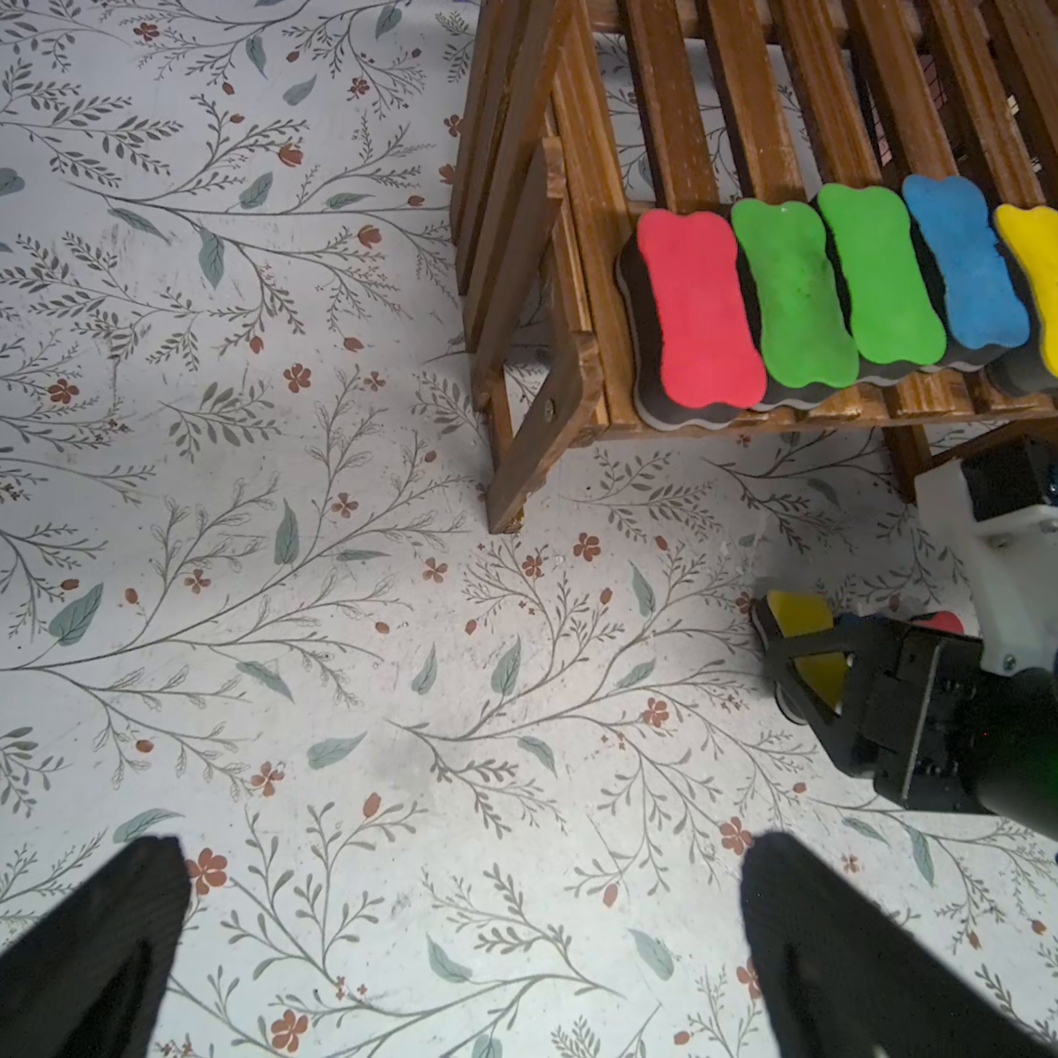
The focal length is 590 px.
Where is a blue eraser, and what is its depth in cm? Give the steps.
Pixel: (945, 204)
Edge pixels: (940, 180), (996, 346)
Span in pixels = √((996 - 940)² + (346 - 180)²) = 175 px
Real span ≈ 6.5 cm
Distance from the camera = focal length × real span / span in pixels = 590 × 6.5 / 175 = 21.9 cm
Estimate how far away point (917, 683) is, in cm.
23.8
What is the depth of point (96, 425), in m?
0.33
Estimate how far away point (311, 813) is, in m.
0.30
